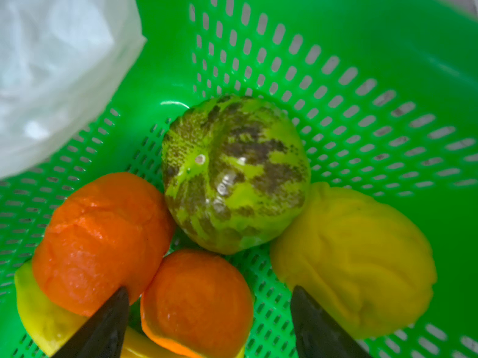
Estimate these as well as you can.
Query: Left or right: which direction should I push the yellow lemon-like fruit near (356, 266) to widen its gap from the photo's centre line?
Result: right
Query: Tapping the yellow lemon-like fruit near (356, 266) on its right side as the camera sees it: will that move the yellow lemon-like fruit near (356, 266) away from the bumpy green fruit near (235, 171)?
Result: no
